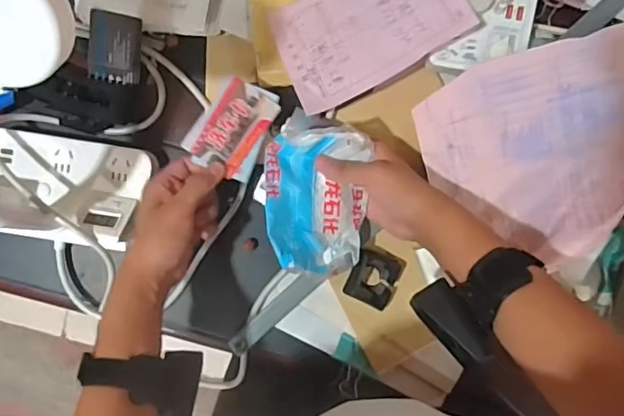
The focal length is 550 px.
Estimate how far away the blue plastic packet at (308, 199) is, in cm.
48.1
